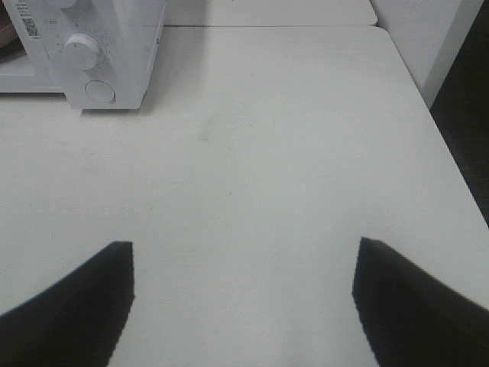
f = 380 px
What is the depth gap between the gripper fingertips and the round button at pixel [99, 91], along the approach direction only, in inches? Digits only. 15.5
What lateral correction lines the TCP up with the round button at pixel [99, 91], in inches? left: 6.9
